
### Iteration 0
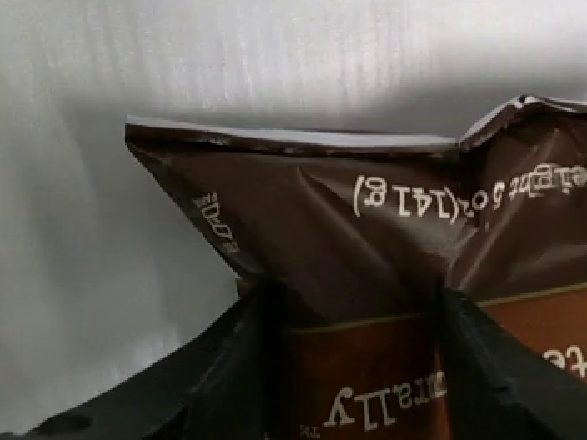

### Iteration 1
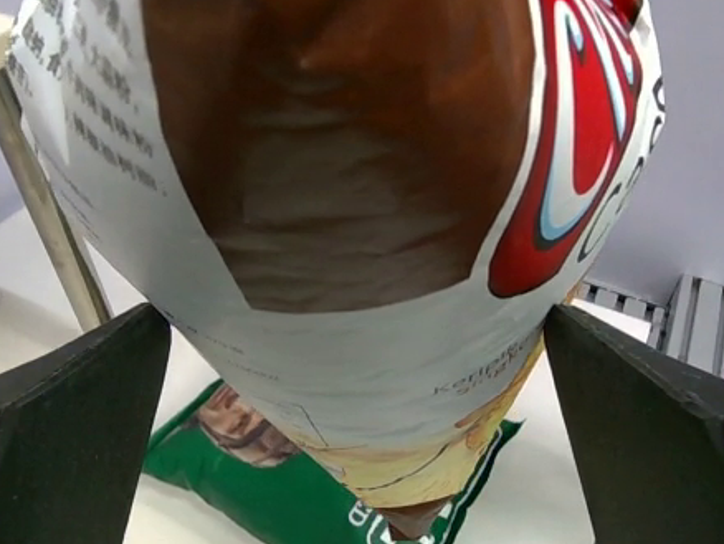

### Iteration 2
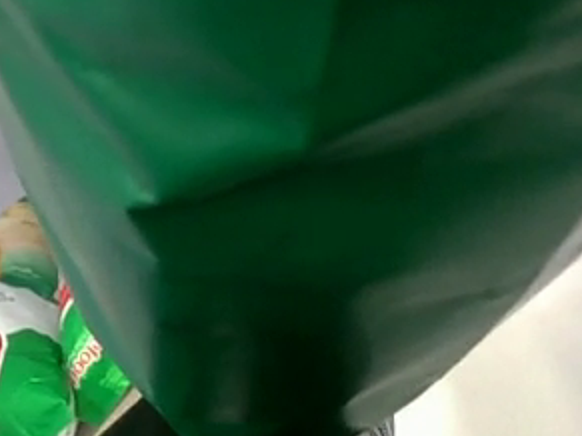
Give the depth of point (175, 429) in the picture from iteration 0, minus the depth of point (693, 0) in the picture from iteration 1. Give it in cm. -43.5 centimetres.
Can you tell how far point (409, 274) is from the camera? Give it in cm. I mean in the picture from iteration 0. ~13.4 centimetres.
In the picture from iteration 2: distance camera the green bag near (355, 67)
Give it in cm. ~4.8 centimetres.
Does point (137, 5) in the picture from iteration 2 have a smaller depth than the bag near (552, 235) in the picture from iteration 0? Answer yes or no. Yes.
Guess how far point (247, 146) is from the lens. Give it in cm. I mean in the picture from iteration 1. ~7.5 centimetres.
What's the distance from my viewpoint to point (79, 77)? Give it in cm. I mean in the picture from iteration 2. ~5.0 centimetres.
